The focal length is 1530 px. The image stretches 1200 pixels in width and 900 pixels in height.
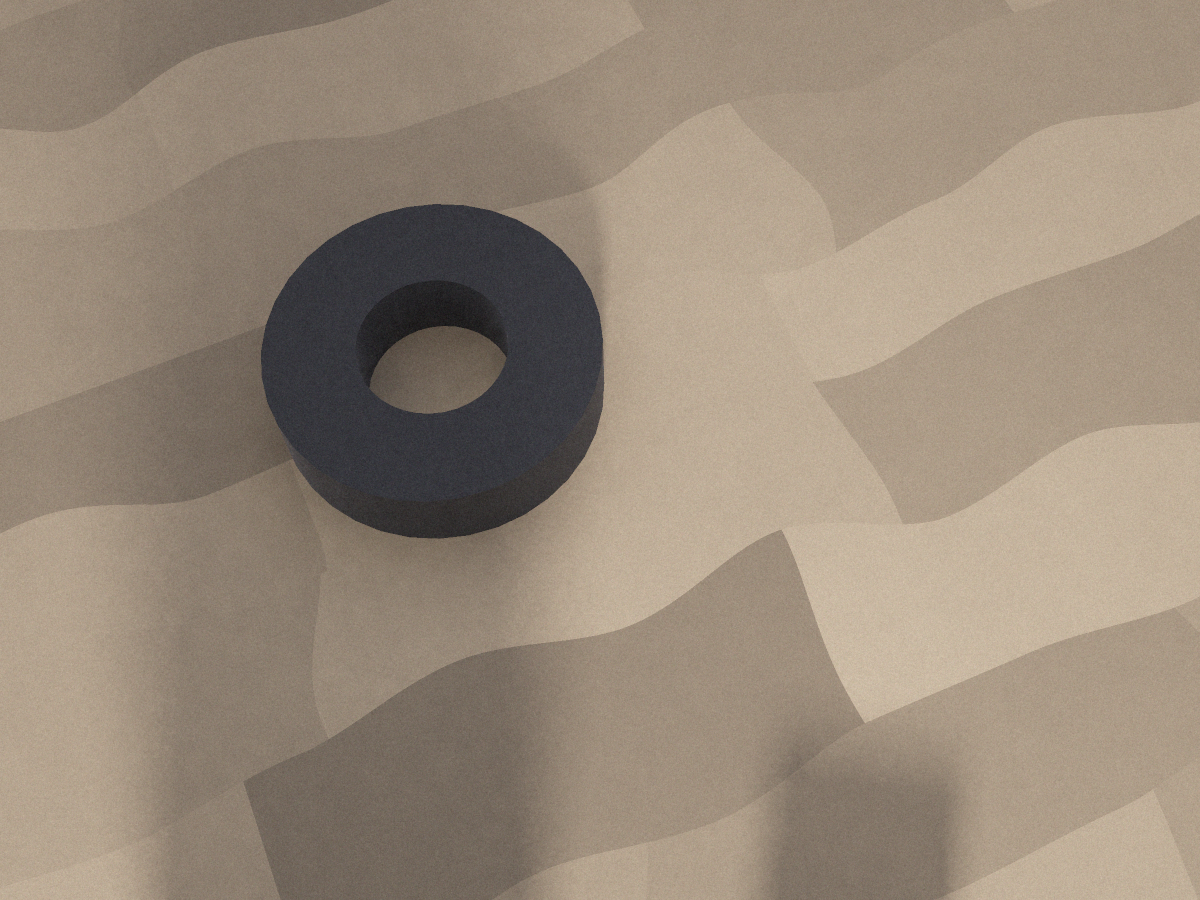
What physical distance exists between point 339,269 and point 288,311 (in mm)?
14

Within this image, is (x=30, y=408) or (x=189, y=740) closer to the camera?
(x=189, y=740)

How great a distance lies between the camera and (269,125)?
1.207 feet

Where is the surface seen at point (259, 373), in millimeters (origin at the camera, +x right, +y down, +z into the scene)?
(-75, -17, 338)

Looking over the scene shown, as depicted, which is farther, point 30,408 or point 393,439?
point 30,408

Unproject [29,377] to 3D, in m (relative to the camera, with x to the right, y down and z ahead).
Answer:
(-0.126, -0.016, 0.338)

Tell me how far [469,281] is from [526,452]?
43 millimetres

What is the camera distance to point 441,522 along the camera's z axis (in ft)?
1.025

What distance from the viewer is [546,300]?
0.323m

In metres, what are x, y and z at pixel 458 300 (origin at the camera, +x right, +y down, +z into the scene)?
(-0.031, -0.032, 0.331)

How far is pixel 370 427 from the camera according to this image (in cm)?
31.0

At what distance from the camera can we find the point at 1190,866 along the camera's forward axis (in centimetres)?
28.8

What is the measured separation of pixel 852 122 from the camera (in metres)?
0.365

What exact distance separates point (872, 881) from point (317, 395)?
0.477 ft

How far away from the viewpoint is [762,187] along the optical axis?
1.173 ft

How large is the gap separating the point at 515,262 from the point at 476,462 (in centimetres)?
4.8

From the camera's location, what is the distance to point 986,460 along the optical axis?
1.068 ft

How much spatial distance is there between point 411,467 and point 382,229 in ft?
0.190

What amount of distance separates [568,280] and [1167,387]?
0.434ft

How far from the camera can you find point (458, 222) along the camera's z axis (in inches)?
13.06
